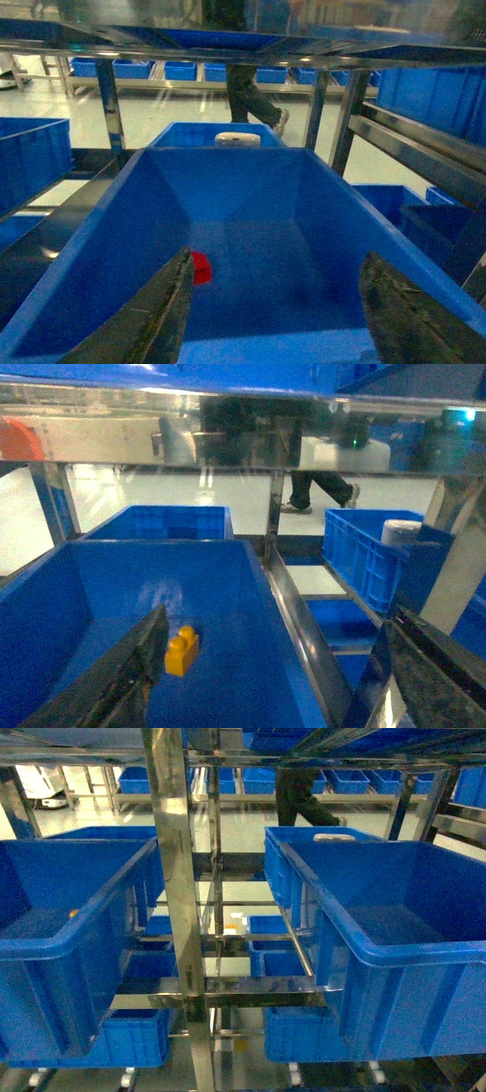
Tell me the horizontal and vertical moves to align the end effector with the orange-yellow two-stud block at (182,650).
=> 11.2 cm left and 30.7 cm down
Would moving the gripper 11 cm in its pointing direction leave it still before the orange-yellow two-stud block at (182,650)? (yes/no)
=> yes
